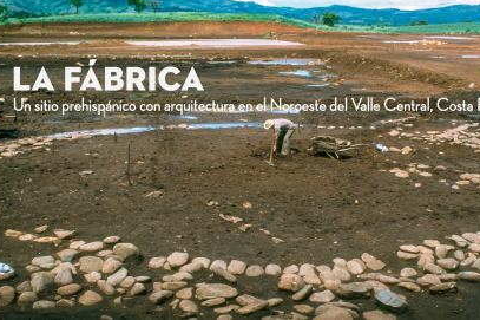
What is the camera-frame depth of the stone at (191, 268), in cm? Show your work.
Edge pixels: (179, 271), (201, 263)
Real span across the view ~ 29.9 cm
Span in the image = sqrt((201 - 179)**2 + (271 - 263)**2) = 23 px
Focal length ~ 430 px
Depth = focal length * real span / span in the image = 430 * 29.9 / 23 = 559.0 cm
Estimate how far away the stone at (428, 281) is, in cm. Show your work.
Edge pixels: (417, 283), (439, 277)
Real span across the view ~ 27.0 cm
Span in the image = sqrt((439 - 417)**2 + (283 - 277)**2) = 23 px
Depth = focal length * real span / span in the image = 430 * 27.0 / 23 = 504.8 cm
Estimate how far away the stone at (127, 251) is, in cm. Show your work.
Edge pixels: (112, 250), (139, 251)
Real span across the view ~ 36.4 cm
Span in the image = sqrt((139 - 112)**2 + (251 - 250)**2) = 27 px
Depth = focal length * real span / span in the image = 430 * 36.4 / 27 = 579.7 cm
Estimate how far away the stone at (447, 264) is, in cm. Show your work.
Edge pixels: (436, 261), (459, 264)
Real span across the view ~ 29.6 cm
Span in the image = sqrt((459 - 436)**2 + (264 - 261)**2) = 23 px
Depth = focal length * real span / span in the image = 430 * 29.6 / 23 = 553.4 cm
